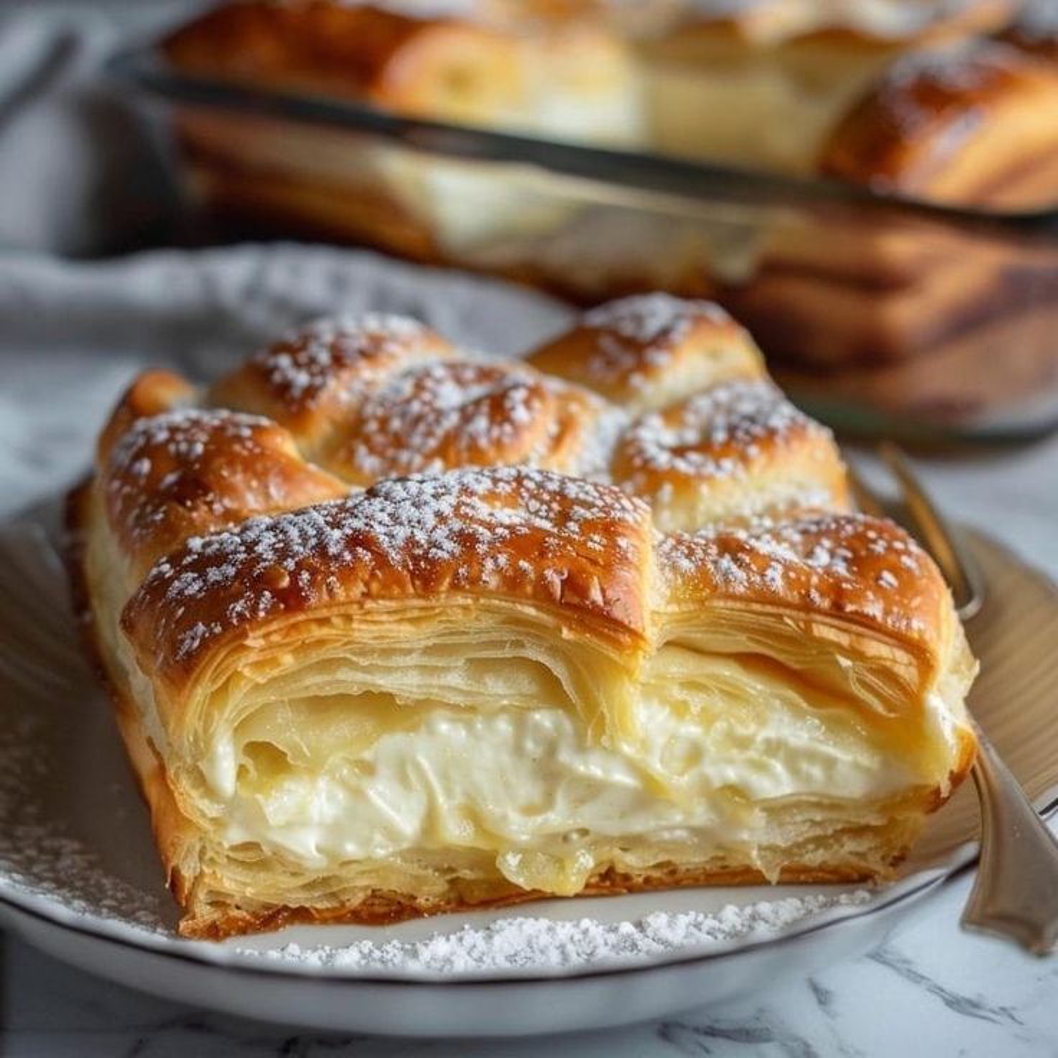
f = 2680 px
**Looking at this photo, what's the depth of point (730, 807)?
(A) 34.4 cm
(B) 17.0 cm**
(A)

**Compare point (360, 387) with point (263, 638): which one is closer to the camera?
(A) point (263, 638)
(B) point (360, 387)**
(A)

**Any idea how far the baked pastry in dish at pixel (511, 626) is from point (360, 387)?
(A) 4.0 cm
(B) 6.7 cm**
(B)

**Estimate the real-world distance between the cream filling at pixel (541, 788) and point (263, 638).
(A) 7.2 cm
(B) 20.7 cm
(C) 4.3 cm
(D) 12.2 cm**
(C)

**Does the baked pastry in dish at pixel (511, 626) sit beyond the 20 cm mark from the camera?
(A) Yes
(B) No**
(A)

